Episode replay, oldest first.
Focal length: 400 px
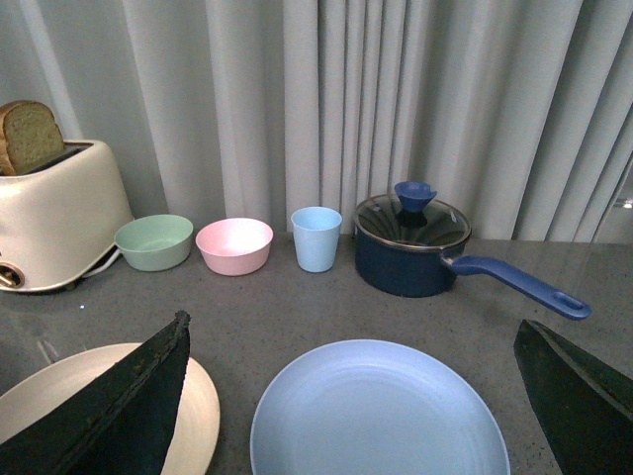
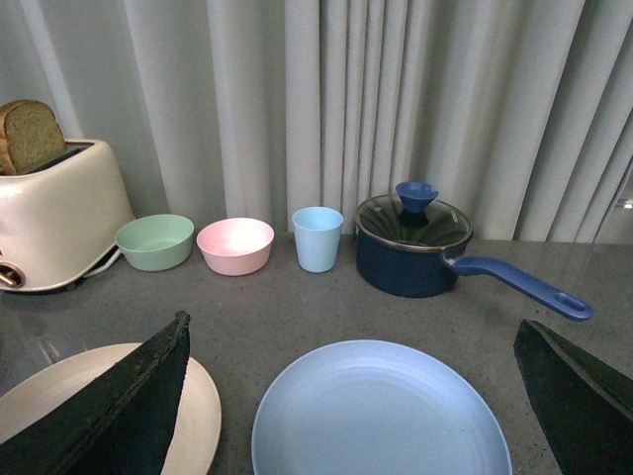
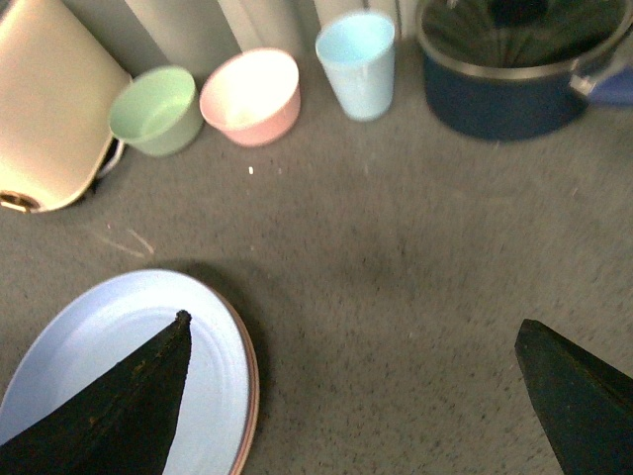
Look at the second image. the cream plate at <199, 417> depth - 35.9 cm
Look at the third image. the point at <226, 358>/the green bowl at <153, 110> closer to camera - the point at <226, 358>
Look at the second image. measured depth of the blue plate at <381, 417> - 38.4 cm
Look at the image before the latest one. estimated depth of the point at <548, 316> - 52.5 cm
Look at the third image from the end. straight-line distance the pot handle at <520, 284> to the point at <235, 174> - 44.3 cm
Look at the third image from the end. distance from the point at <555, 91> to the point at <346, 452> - 57.2 cm
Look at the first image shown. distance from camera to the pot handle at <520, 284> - 44.1 cm
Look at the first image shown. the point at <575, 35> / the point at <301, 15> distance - 37.6 cm
